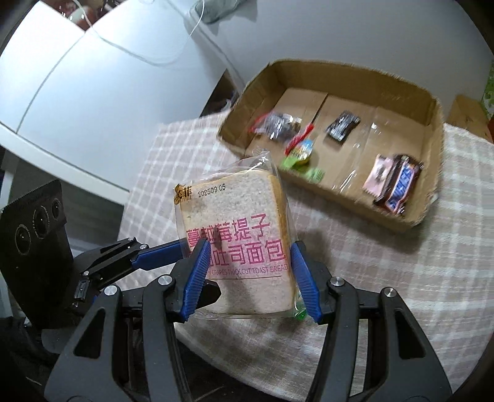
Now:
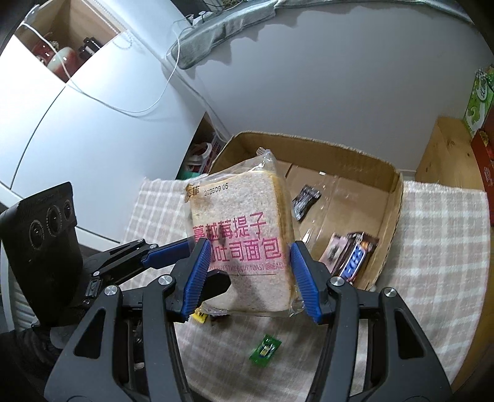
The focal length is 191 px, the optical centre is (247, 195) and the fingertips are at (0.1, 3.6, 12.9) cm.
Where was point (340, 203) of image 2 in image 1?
[380, 128]
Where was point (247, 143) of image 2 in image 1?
[282, 73]
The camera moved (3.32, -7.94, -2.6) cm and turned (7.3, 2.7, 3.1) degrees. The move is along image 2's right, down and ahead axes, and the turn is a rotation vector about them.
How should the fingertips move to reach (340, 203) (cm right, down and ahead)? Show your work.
In image 1: (380, 128)
Lens distortion: too large to triangulate
Depth by eye: about 23.4 cm
Right of the camera: about 12.4 cm
Down from the camera: about 1.0 cm
Offset = (right, down, depth) - fingertips = (12.4, 1.0, 23.4) - (0.1, 3.6, 12.9) = (12.3, -2.6, 10.5) cm
Between the fingers? no
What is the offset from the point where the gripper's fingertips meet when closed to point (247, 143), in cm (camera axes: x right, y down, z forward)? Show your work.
In image 1: (282, 73)
Lens distortion: too large to triangulate
Depth by eye: about 31.2 cm
Right of the camera = (x - centre x) * depth / focal length = (247 - 247) * 31.2 / 191 = 0.0 cm
Down from the camera = (y - centre y) * depth / focal length = (143 - 195) * 31.2 / 191 = -8.5 cm
Offset = (right, down, depth) - fingertips = (0.0, -8.5, 31.2) - (0.1, 3.6, 12.9) = (-0.1, -12.1, 18.3) cm
Between the fingers? no
